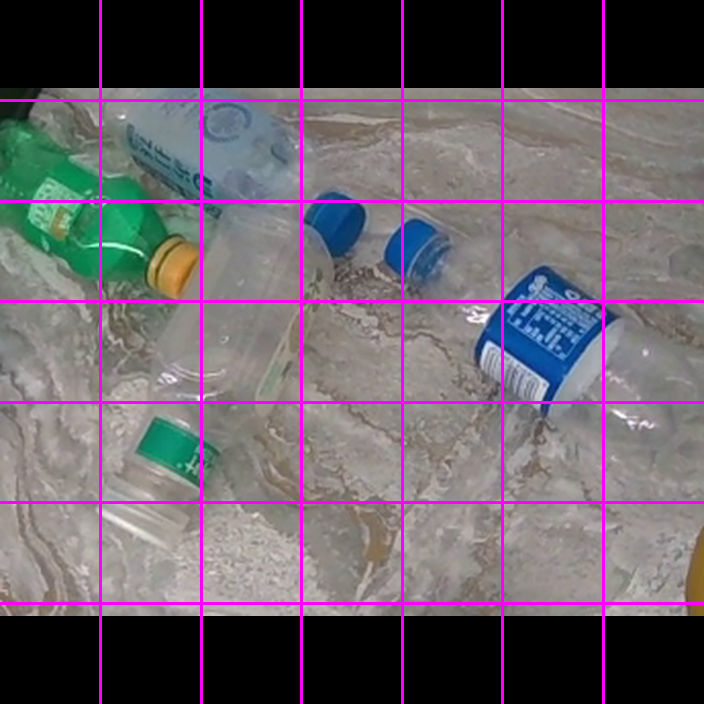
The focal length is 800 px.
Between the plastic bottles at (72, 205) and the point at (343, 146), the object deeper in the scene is the point at (343, 146).
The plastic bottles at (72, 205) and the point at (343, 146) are 0.164 m apart.
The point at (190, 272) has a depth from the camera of 0.400 m.
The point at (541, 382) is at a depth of 0.352 m.
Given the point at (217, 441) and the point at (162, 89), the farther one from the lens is the point at (162, 89).
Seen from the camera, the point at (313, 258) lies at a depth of 0.384 m.
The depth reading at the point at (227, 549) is 0.385 m.
